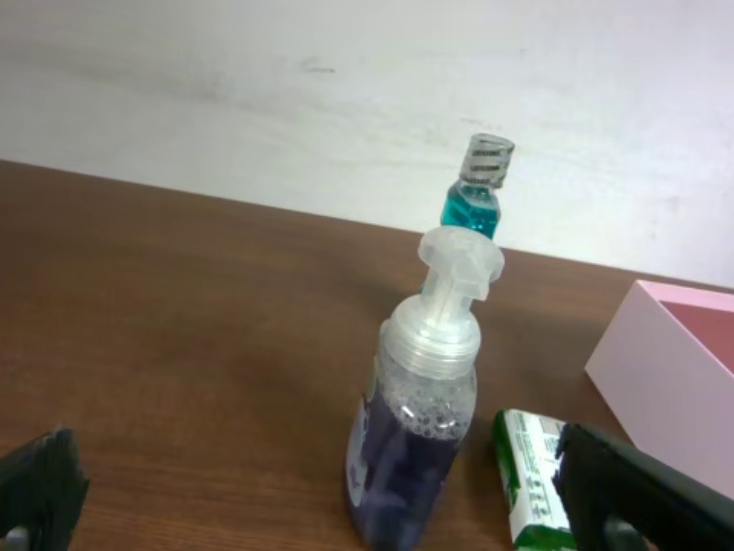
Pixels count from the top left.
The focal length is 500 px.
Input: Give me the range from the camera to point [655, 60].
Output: Roughly 553 millimetres.
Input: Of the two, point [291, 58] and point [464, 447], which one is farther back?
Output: Point [291, 58].
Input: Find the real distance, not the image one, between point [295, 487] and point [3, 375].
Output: Roughly 204 millimetres.
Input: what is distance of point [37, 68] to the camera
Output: Roughly 533 millimetres.
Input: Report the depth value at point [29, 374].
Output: Roughly 307 millimetres.
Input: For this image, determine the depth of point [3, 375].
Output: Roughly 302 millimetres.
